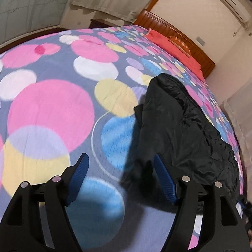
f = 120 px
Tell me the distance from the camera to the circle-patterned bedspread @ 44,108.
154 mm.
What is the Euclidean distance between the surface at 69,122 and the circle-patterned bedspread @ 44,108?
49 mm.
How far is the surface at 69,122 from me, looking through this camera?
167 mm.
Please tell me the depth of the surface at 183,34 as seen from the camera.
1265 mm.
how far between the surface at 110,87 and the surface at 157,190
218 mm.
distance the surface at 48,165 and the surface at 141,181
121 mm.
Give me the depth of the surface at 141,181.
141 mm.
